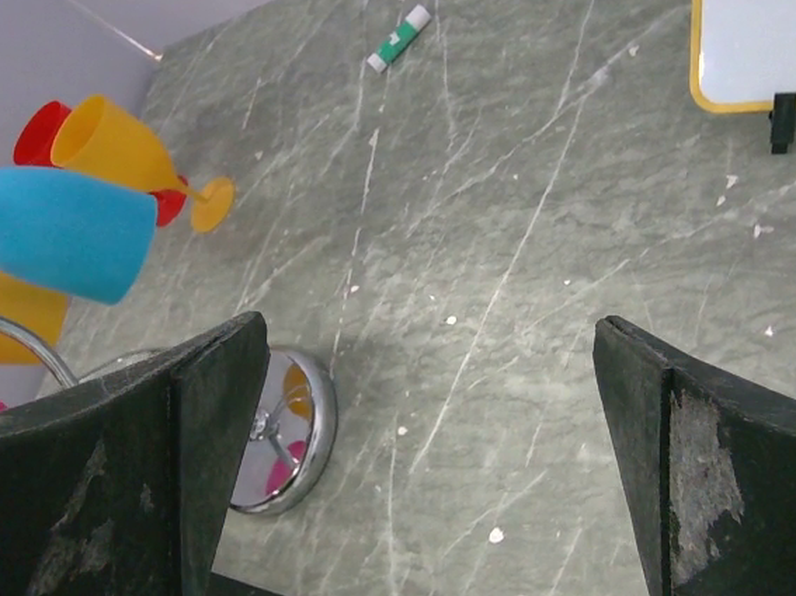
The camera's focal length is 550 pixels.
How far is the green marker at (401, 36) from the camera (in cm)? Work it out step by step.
True size ≈ 8.1 cm
Endpoints: (374, 67), (426, 10)
Size in pixels = √((426 - 374)² + (67 - 10)²) = 77 px
Depth = focal length · true size / size in pixels = 550 · 8.1 / 77 = 57.9 cm
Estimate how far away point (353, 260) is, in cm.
52.3
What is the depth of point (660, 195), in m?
0.396
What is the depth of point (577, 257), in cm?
41.0
